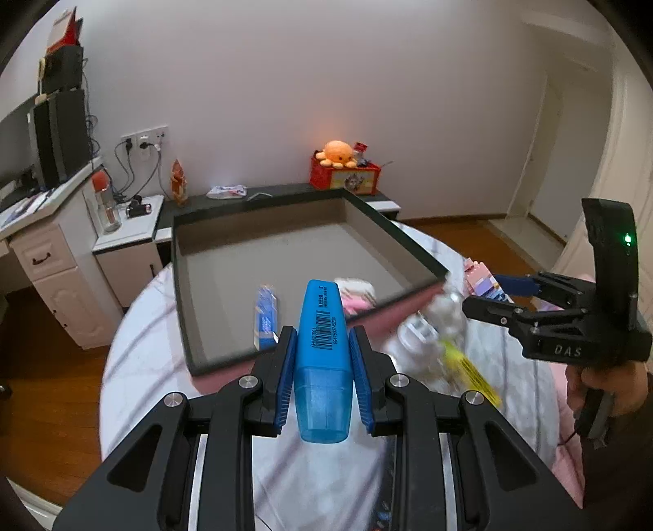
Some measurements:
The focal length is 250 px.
Looking through the camera, the blue highlighter at (323,360) is about 4 in away.
Looking through the camera, the point at (527,284) is about 7 in away.
Looking through the camera, the point at (525,197) is about 98 in away.
Looking through the camera, the point at (103,273) is about 30 in away.
Looking through the camera, the point at (311,479) is about 6 in away.
Looking through the camera, the point at (212,80) is about 32 in away.
The estimated depth of the point at (481,135) from the camera is 63 in.
Measured from the camera, the point at (497,238) is 81 in away.
